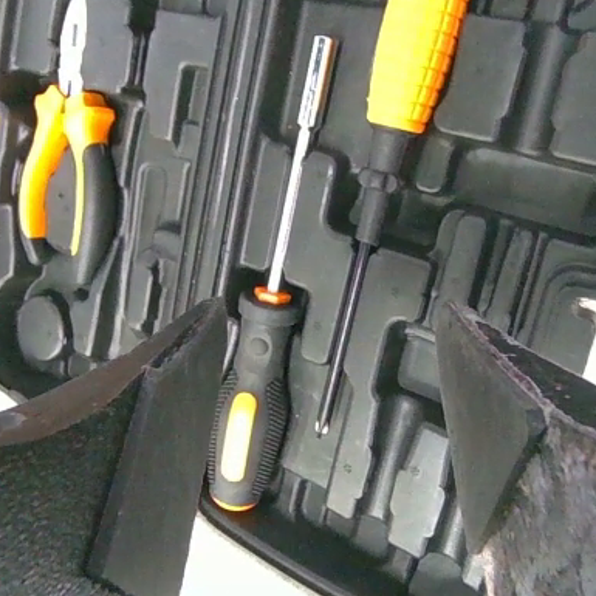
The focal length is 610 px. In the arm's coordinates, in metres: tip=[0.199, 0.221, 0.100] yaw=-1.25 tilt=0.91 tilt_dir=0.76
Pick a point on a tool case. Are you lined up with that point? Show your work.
Tool case: at (514, 223)
Going straight down, the gripper lands at: (429, 276)
Offset right in the picture ≈ 0.028 m
Offset up in the picture ≈ 0.019 m
Picture right, in the arm's axes = (cos(yaw), sin(yaw)) = (cos(-1.25), sin(-1.25)) = (0.315, -0.949)
Picture up, in the arm's axes = (-sin(yaw), cos(yaw)) = (0.949, 0.315)
Move = offset right · picture right + offset up · picture up = 0.028 · (0.315, -0.949) + 0.019 · (0.949, 0.315) = (0.027, -0.021) m
Goal = tip + move = (0.199, 0.221) + (0.027, -0.021) = (0.226, 0.200) m
Distance to move = √(0.027² + (-0.021)²) = 0.034 m
Lined up (within 0.02 m)? 0.034 ≥ 0.02, so no
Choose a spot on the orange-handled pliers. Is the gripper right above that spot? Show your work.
Orange-handled pliers: at (73, 115)
Going straight down, the gripper lands at: (429, 276)
Offset right in the picture ≈ -0.173 m
Offset up in the picture ≈ 0.066 m
Picture right, in the arm's axes = (cos(yaw), sin(yaw)) = (cos(-1.25), sin(-1.25)) = (0.315, -0.949)
Picture up, in the arm's axes = (-sin(yaw), cos(yaw)) = (0.949, 0.315)
Move = offset right · picture right + offset up · picture up = -0.173 · (0.315, -0.949) + 0.066 · (0.949, 0.315) = (0.008, 0.185) m
Goal = tip + move = (0.199, 0.221) + (0.008, 0.185) = (0.207, 0.406) m
Distance to move = √(0.008² + 0.185²) = 0.185 m
Lined up (within 0.02 m)? 0.185 ≥ 0.02, so no
